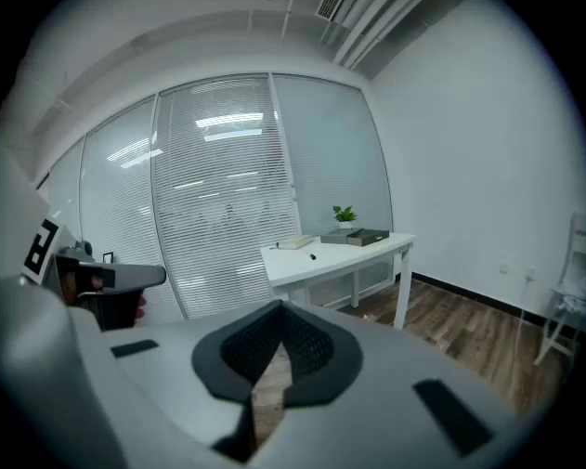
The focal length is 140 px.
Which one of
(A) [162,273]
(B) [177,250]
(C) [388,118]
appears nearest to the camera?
(A) [162,273]

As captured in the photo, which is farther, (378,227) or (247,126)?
(378,227)

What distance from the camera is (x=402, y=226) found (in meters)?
1.266

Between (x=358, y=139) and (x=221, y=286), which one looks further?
(x=358, y=139)

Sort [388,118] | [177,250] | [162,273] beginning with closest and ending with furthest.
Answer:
[162,273], [177,250], [388,118]

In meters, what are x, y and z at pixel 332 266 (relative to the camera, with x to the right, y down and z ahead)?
(0.141, 0.114, 0.492)

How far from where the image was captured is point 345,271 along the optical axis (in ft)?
1.710

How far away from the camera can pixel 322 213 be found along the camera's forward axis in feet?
3.775

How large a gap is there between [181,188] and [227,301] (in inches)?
37.08

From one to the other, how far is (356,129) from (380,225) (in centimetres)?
101.6

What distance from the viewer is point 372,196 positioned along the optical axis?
1272 mm

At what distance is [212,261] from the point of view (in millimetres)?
958

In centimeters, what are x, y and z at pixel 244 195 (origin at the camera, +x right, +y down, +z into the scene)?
(-35.3, -28.6, 97.6)

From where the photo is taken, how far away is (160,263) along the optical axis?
0.830 m

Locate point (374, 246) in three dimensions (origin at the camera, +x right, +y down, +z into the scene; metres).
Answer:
(0.383, 0.057, 0.607)

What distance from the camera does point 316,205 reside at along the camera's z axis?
1.130 m

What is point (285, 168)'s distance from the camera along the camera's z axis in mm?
1030

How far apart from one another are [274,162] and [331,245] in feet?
2.453

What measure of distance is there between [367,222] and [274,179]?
949mm

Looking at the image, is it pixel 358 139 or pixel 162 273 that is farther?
pixel 358 139

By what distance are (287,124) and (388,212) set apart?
131.7 centimetres

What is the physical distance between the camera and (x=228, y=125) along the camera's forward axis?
0.883 m

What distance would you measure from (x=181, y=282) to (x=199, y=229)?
0.461 m
